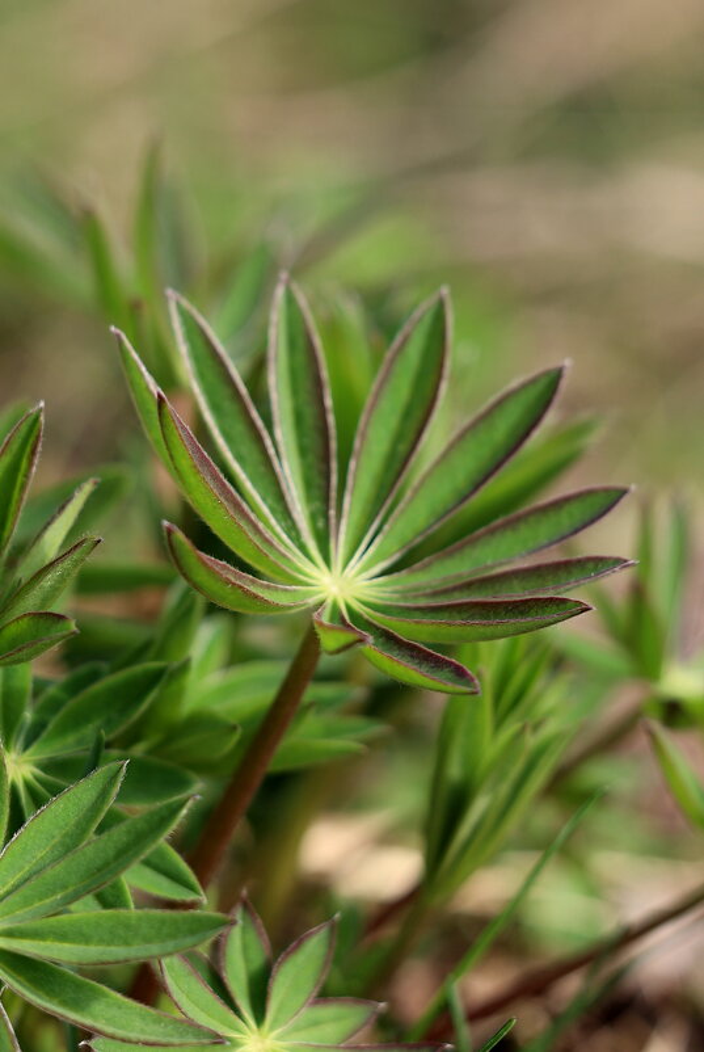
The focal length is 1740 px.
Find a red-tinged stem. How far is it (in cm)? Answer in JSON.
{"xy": [245, 785], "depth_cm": 21.4}
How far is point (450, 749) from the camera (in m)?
0.237
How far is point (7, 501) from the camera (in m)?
0.203
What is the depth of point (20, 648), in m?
0.190
